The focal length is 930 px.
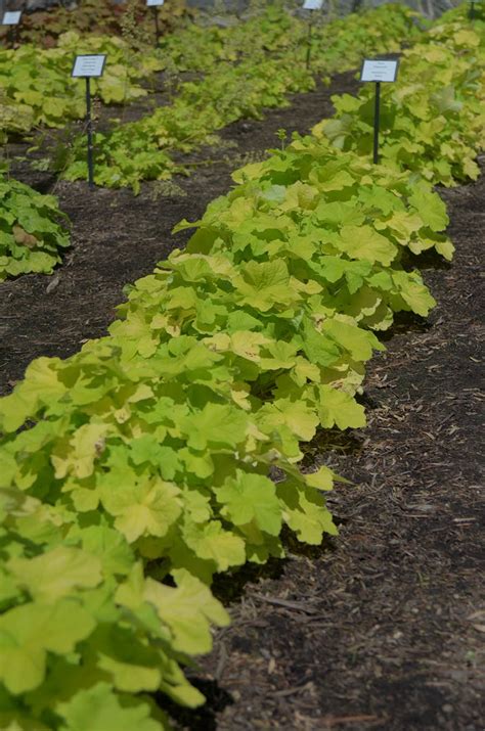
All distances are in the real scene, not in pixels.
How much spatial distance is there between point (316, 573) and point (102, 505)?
29.0 inches

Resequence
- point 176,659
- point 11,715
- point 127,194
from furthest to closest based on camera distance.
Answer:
point 127,194 → point 176,659 → point 11,715

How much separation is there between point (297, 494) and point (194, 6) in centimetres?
1301

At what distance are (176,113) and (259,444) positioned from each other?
5.51m

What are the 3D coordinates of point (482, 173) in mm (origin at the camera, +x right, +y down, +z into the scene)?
(1803, -1445, 7020)

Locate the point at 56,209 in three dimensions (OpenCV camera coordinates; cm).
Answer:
(-113, -95, 566)

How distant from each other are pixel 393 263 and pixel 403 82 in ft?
8.64

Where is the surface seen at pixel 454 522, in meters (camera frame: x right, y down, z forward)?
(0.70, 0.52, 3.08)

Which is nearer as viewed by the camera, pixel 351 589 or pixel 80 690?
pixel 80 690

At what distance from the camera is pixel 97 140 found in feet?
23.6

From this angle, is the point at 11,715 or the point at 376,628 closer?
the point at 11,715

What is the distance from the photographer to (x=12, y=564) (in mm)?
1898

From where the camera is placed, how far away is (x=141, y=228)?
19.7ft

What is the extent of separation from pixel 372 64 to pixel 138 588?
4591mm

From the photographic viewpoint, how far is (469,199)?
6.42 meters

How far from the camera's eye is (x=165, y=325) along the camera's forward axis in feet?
11.2

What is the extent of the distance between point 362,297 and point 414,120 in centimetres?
270

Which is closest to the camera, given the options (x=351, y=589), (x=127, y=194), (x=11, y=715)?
(x=11, y=715)

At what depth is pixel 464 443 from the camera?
3.56 meters

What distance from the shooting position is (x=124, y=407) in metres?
2.68

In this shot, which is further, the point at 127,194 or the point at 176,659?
the point at 127,194

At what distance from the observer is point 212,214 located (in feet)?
14.9

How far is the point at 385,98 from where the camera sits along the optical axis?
6.35m
